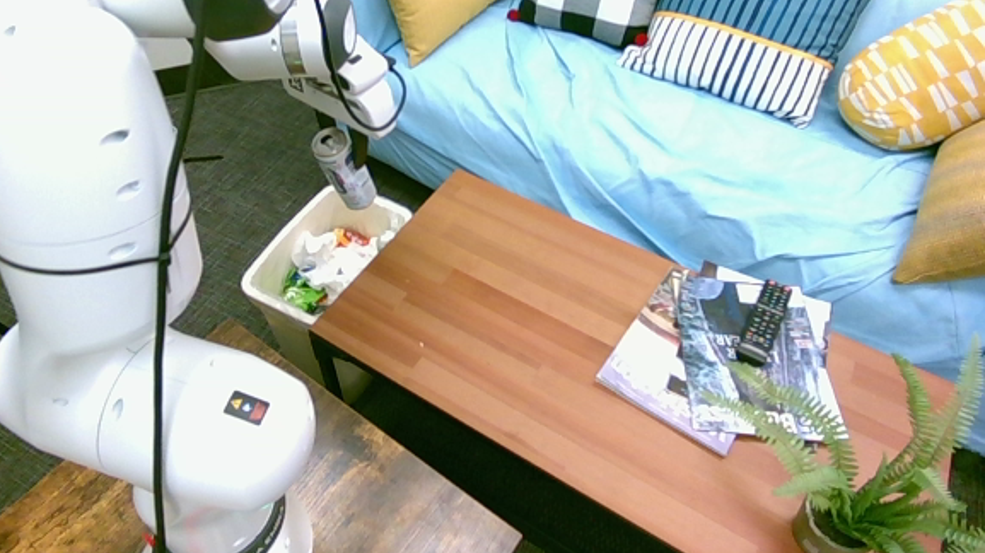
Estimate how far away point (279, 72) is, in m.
0.771
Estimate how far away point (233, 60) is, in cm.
75.6
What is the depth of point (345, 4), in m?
0.772
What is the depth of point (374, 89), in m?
0.877
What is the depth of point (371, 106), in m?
0.874
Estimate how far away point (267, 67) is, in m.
0.763
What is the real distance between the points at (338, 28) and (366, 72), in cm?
11.3
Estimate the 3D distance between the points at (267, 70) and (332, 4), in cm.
10.5
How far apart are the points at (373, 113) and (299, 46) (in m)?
0.160
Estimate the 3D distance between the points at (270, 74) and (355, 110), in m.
0.159
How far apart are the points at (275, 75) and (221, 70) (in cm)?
6.0
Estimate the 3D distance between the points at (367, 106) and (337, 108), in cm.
8.5
